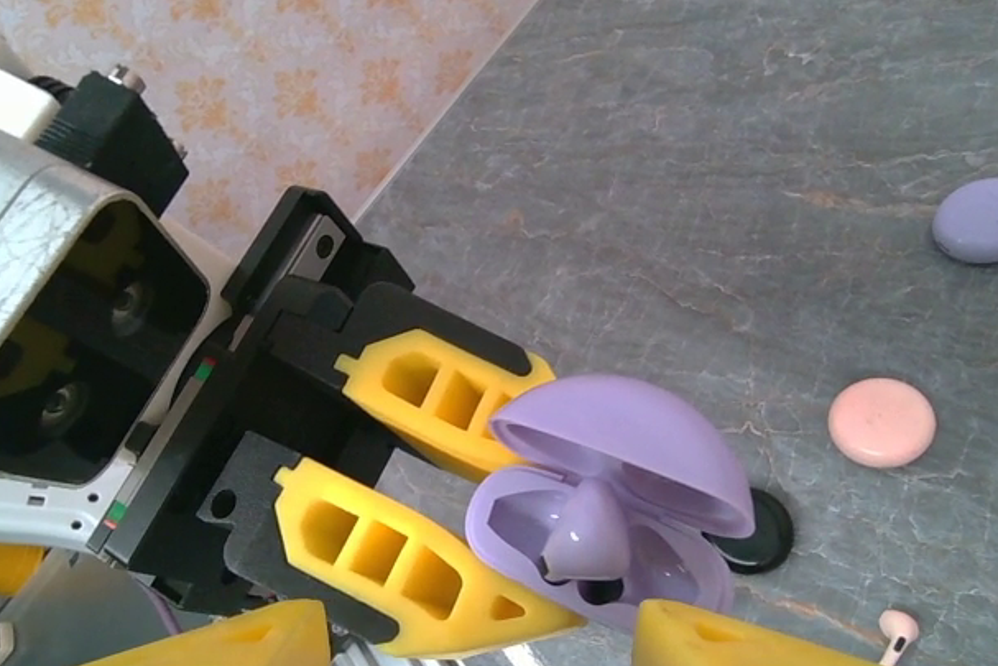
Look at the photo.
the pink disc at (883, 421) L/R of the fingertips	right
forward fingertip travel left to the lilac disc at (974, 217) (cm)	28.9
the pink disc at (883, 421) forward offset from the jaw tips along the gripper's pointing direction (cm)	22.8
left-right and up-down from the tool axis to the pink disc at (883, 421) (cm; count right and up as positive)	(+21.5, -9.3)
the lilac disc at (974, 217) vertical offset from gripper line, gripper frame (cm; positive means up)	+0.2
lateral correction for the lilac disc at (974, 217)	right
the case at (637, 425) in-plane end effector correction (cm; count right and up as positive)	(+2.7, +1.9)
